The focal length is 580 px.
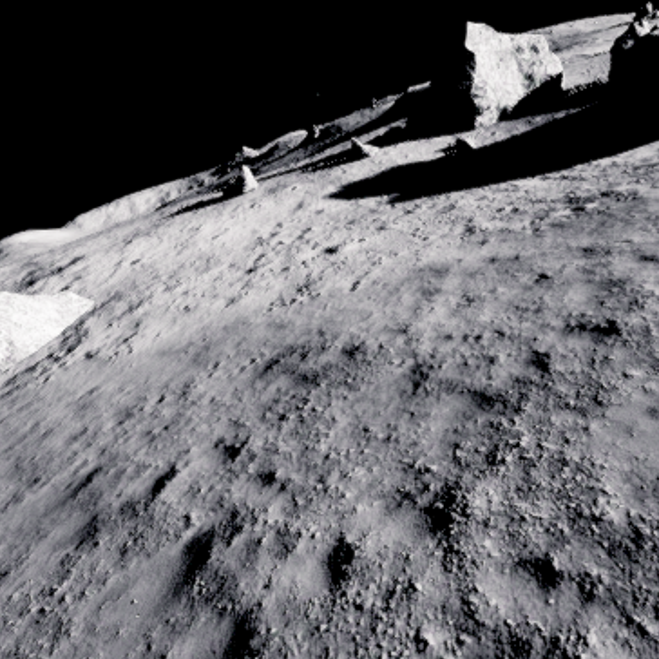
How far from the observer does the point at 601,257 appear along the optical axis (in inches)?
448

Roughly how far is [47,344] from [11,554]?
12840 millimetres

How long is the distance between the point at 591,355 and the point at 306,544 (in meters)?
4.42

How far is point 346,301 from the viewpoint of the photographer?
15.0 m

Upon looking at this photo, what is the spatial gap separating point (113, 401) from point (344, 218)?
17522 millimetres

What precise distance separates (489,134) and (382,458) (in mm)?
39898

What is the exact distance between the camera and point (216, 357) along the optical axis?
551 inches

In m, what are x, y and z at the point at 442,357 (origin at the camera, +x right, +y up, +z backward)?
(1.88, -0.46, -9.40)

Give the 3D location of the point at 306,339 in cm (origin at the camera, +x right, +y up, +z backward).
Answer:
(-46, -22, -1298)

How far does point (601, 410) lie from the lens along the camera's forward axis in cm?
629

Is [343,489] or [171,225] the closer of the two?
[343,489]

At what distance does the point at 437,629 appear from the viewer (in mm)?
4502

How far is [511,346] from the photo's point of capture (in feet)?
28.9

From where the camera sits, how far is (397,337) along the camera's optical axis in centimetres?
1102

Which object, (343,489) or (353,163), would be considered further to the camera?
(353,163)

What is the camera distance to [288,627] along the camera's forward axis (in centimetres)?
520

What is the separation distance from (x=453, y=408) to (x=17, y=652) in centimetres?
568

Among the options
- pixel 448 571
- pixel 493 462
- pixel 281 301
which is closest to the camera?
pixel 448 571

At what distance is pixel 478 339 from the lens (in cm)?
954

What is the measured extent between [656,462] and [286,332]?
979cm

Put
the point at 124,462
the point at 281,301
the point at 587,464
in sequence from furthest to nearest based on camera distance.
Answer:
the point at 281,301, the point at 124,462, the point at 587,464

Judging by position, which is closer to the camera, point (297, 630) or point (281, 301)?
point (297, 630)

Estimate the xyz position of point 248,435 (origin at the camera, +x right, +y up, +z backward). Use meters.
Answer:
(-1.25, -1.68, -9.36)
